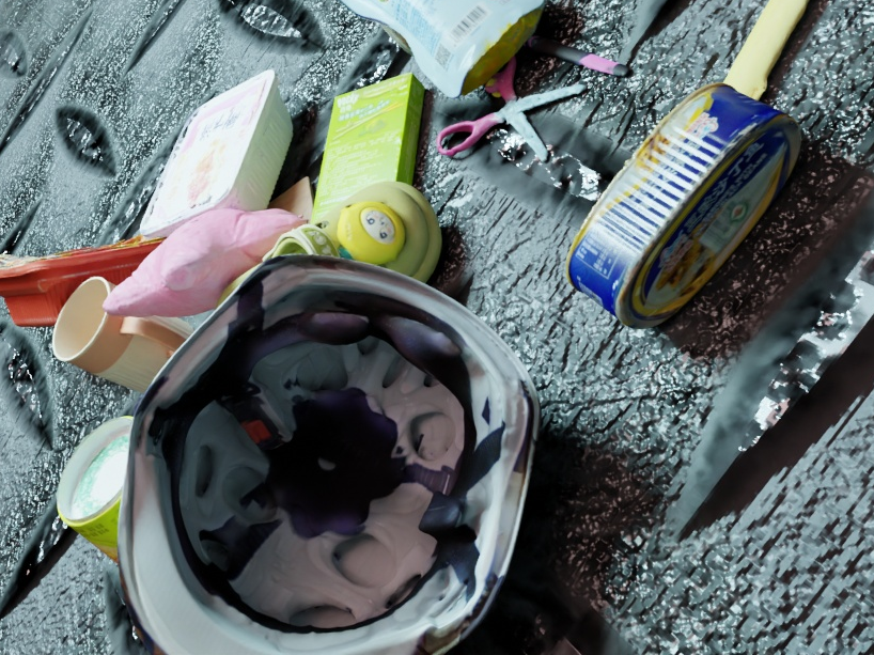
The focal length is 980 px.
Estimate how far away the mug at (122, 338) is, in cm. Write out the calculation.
Edge pixels: (61, 307), (165, 363)
Physical span ≈ 10.8 cm
Span in the image = √((165 − 61)² + (363 − 307)²) = 118 px
Distance from the camera = focal length × physical span ÷ span in the image = 980 × 10.8 ÷ 118 = 89.7 cm
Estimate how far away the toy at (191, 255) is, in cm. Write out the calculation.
Edge pixels: (104, 309), (303, 221)
Physical span ≈ 18.3 cm
Span in the image = √((303 − 104)² + (309 − 221)²) = 218 px
Distance from the camera = focal length × physical span ÷ span in the image = 980 × 18.3 ÷ 218 = 82.3 cm
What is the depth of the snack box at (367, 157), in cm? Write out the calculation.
Edge pixels: (413, 75), (311, 221)
Physical span ≈ 15.0 cm
Span in the image = √((413 − 311)² + (221 − 75)²) = 178 px
Distance from the camera = focal length × physical span ÷ span in the image = 980 × 15.0 ÷ 178 = 82.6 cm
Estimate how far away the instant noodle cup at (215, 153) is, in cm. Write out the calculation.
Edge pixels: (272, 70), (141, 234)
Physical span ≈ 20.2 cm
Span in the image = √((272 − 141)² + (234 − 70)²) = 210 px
Distance from the camera = focal length × physical span ÷ span in the image = 980 × 20.2 ÷ 210 = 94.3 cm
